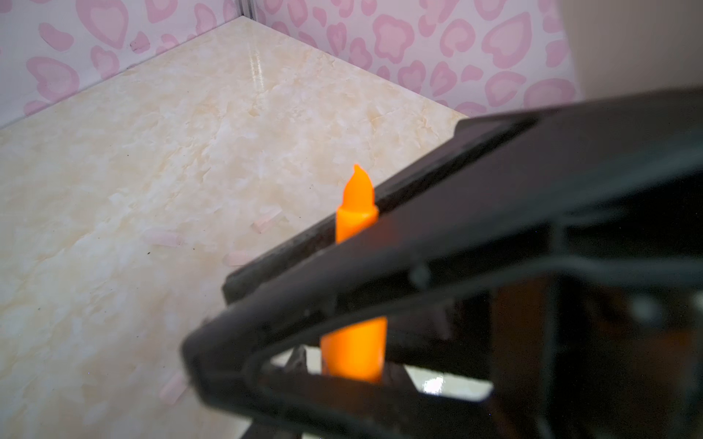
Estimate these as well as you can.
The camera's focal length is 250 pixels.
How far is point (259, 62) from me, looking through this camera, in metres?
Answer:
It's 0.492m away.
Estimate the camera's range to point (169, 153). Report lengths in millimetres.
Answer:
352mm or so.
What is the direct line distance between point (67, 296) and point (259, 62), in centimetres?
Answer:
About 45.5cm apart.
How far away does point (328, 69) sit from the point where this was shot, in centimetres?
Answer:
About 50.3cm from the camera.
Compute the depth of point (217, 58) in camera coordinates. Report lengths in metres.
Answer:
Somewhere near 0.485m.
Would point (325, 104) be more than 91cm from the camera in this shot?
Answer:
No
